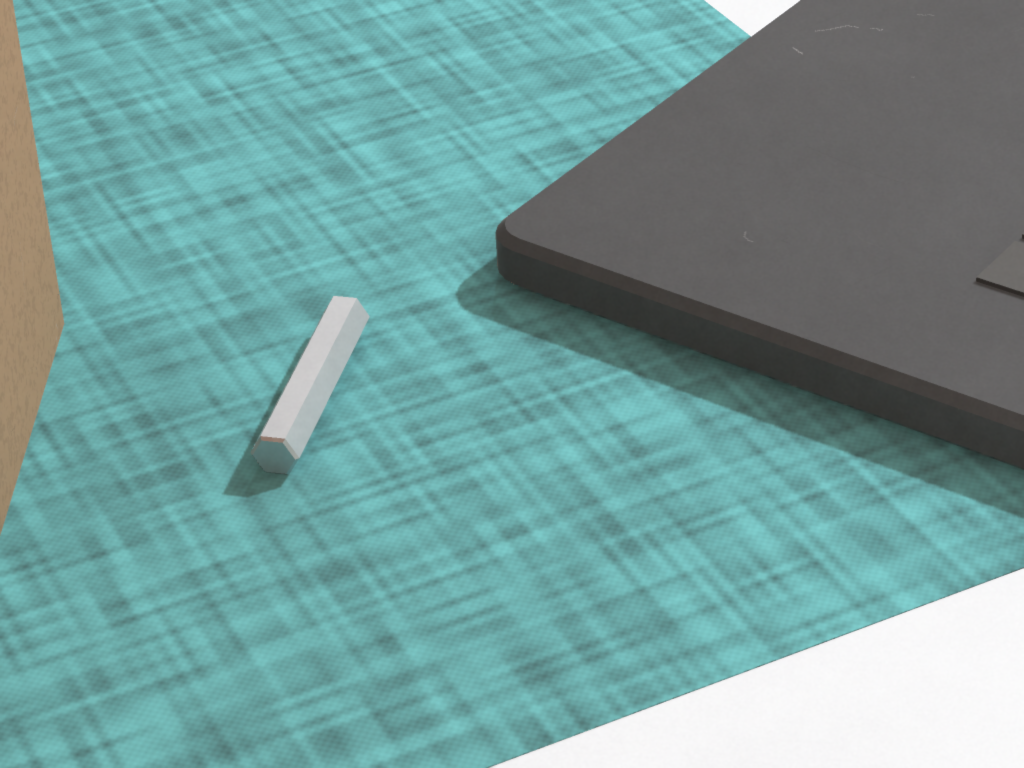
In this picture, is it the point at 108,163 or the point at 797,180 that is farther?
the point at 108,163

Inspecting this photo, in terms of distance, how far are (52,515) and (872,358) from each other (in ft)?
0.511

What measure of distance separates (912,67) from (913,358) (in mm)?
115

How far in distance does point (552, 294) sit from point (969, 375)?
9.1 centimetres

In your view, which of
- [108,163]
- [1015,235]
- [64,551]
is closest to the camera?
[64,551]

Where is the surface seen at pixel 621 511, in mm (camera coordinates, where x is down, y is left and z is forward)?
(23, -20, 503)

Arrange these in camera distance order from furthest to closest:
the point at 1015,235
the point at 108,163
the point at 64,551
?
the point at 108,163, the point at 1015,235, the point at 64,551

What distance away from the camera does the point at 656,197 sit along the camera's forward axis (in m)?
0.570

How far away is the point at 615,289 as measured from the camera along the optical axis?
21.53 inches

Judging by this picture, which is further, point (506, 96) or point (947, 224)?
point (506, 96)

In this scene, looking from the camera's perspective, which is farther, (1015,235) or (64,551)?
(1015,235)

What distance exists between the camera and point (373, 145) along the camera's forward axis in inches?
24.31

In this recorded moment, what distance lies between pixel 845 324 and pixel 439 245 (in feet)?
0.318

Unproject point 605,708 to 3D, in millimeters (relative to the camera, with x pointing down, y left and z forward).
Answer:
(54, -16, 458)

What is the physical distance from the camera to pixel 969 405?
1.663 ft

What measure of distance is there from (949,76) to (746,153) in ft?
0.184

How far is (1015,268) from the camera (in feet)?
1.773

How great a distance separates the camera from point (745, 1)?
0.669 meters

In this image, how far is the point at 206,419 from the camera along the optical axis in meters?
0.532

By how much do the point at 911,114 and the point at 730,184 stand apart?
0.160ft

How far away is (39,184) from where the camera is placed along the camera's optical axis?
1.776 ft

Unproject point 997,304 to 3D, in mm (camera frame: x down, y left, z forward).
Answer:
(-15, -94, 532)

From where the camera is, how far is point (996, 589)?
48.0 centimetres
